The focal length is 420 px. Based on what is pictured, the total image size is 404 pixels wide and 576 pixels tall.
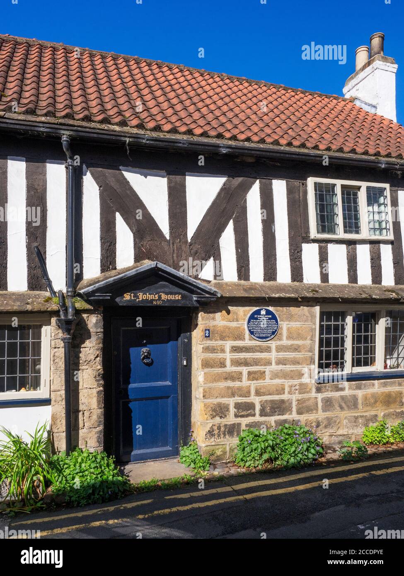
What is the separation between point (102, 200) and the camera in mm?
6305

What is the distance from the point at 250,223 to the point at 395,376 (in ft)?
12.6

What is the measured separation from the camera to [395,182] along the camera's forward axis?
310 inches

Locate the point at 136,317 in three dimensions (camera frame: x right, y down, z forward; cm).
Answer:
(-101, 46, 647)

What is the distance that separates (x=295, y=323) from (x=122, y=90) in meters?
5.26

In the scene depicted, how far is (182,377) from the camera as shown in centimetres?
668

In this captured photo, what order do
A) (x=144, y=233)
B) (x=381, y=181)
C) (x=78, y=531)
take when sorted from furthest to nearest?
(x=381, y=181) > (x=144, y=233) > (x=78, y=531)

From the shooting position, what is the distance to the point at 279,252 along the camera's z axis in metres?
7.09

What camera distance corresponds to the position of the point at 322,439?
7055mm

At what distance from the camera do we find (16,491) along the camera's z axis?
513cm

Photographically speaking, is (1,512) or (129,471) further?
(129,471)

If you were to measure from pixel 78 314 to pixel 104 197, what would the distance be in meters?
1.81

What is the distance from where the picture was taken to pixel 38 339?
5.97m

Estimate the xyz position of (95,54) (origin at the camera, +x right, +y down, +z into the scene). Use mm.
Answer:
(-2432, -5303, 9570)

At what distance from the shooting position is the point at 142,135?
620 cm

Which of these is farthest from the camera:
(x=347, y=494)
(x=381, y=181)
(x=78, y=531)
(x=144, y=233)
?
(x=381, y=181)

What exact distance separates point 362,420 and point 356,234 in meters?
3.27

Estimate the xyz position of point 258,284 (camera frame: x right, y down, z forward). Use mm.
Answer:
(920, -64, 6867)

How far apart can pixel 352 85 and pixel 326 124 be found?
131 inches

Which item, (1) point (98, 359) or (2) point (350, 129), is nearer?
(1) point (98, 359)

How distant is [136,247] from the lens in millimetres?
6434

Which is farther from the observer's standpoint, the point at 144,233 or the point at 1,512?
the point at 144,233

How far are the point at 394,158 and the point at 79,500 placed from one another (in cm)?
751
